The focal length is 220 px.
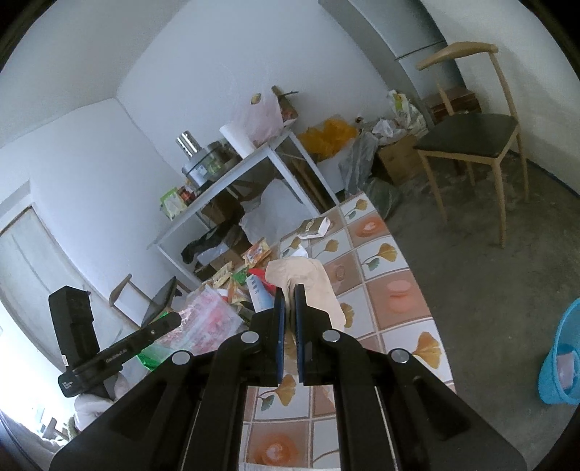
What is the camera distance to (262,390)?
0.927ft

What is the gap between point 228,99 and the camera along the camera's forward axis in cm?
192.1

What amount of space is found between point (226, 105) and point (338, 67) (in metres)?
1.193

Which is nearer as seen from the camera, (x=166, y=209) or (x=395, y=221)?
(x=395, y=221)

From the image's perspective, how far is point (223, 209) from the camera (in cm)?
206.6

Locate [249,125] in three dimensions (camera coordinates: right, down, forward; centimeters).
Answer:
(-17.1, -50.6, 90.0)

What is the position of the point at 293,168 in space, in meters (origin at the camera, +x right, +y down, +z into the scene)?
(0.044, -0.554, 1.693)

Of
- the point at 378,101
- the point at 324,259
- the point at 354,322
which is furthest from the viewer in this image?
the point at 378,101

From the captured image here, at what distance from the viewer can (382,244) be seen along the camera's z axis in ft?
1.257

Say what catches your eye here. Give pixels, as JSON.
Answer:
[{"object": "blue waste basket", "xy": [561, 366]}, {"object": "crumpled beige paper wrapper", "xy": [308, 279]}]

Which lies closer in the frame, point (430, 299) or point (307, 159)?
point (430, 299)

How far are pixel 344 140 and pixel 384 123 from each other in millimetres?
423

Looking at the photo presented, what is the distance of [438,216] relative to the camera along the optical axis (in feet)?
3.041

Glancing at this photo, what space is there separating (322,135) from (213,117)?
4.048 ft

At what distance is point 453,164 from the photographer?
1019 millimetres

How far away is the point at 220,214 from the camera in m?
2.027

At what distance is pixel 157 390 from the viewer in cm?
5.1

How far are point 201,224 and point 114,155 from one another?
141.2 cm
